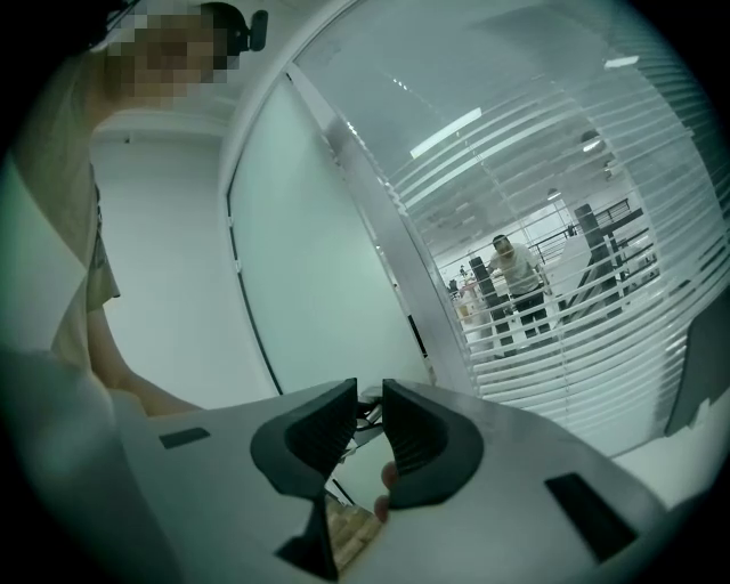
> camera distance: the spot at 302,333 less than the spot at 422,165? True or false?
false
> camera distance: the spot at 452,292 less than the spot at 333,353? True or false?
true
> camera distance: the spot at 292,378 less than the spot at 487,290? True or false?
false
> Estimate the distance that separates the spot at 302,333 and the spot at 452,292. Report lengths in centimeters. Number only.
46.7
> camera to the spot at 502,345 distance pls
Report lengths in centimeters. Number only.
21.7
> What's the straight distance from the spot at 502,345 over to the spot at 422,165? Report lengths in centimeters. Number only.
31.0
